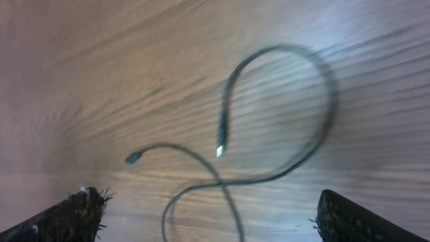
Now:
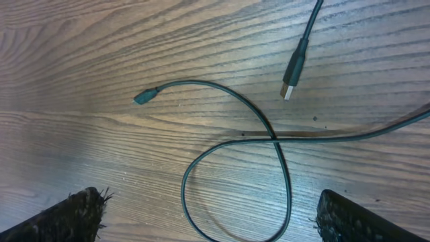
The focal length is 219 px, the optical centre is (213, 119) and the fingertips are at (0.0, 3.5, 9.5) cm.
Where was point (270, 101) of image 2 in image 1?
[213, 156]
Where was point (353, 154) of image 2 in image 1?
[273, 191]
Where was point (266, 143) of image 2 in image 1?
[216, 187]
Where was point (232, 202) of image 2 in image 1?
[201, 235]
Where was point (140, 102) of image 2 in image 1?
[129, 162]
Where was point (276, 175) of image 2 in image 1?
[227, 211]
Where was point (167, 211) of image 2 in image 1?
out of view
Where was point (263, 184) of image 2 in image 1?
[220, 219]
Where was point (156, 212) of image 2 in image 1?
out of view
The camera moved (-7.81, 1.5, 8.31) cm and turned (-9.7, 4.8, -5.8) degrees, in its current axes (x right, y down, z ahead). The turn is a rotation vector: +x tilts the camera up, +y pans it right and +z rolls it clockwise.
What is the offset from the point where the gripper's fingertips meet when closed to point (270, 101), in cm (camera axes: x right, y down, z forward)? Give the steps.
Match in image 1: (213, 156)
Lens distortion: small
With the camera's turn undone = (213, 156) rotated by (9.7, -4.8, 5.8) degrees = (193, 118)
Disparity in x = 193 - 270 = -77 px
Pixels from centre = 193 - 213 = -20 px
Depth = (focal length · move right - pixels from centre · move ahead) / disparity = (219 · (-7.81) - (-20) · 8.31) / (-77) = (-1710.39 - (-166.2)) / (-77) = -1544.19 / (-77) = 20.1 cm
Right of the camera = (x - centre x) · depth / focal length = (270 - 213) · 20.1 / 219 = 5.2 cm
Down from the camera = (y - centre y) · depth / focal length = (101 - 119) · 20.1 / 219 = -1.7 cm
From the fingertips = (right, down, depth) - fingertips = (5.2, -1.7, 20.1) - (0.0, 3.5, 9.5) = (5.2, -5.2, 10.6) cm
Would the fingertips close on that exact spot? no
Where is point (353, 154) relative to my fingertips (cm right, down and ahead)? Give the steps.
Match in image 1: (273, 191)
Lens distortion: small
With the camera's turn undone = (273, 191) rotated by (9.7, -4.8, 5.8) degrees = (246, 155)
Disparity in x = 246 - 353 = -107 px
Pixels from centre = 246 - 213 = 33 px
Depth = (focal length · move right - pixels from centre · move ahead) / disparity = (219 · (-7.81) - 33 · 8.31) / (-107) = (-1710.39 - 274.23) / (-107) = -1984.62 / (-107) = 18.5 cm
Right of the camera ≈ 12.0 cm
Down from the camera ≈ 2.9 cm
From the fingertips = (right, down, depth) - fingertips = (12.0, 2.9, 18.5) - (0.0, 3.5, 9.5) = (12.0, -0.6, 9.0) cm
Would the fingertips close on that exact spot? no
